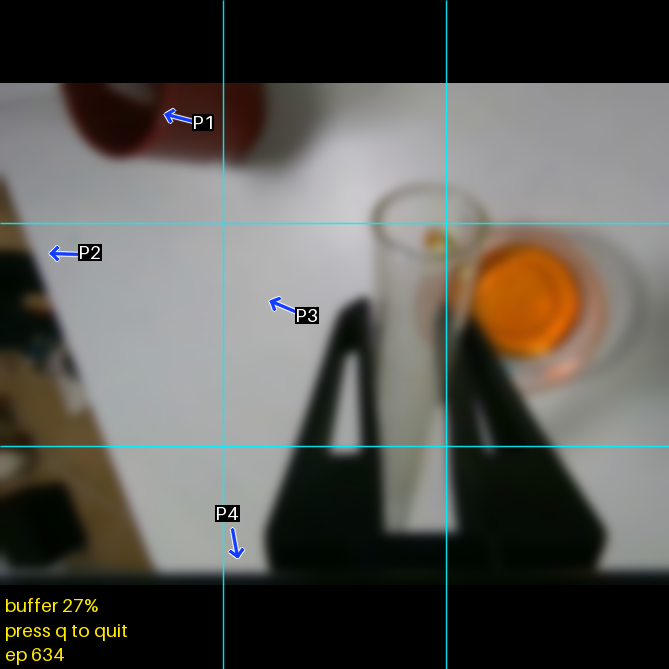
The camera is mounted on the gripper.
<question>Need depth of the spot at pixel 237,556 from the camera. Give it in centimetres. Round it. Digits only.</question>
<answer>43</answer>
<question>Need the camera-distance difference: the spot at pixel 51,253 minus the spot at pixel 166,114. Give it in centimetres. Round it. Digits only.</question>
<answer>21</answer>
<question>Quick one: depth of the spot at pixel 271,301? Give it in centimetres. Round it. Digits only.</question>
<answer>34</answer>
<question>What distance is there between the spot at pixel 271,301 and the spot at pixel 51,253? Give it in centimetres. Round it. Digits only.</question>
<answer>25</answer>
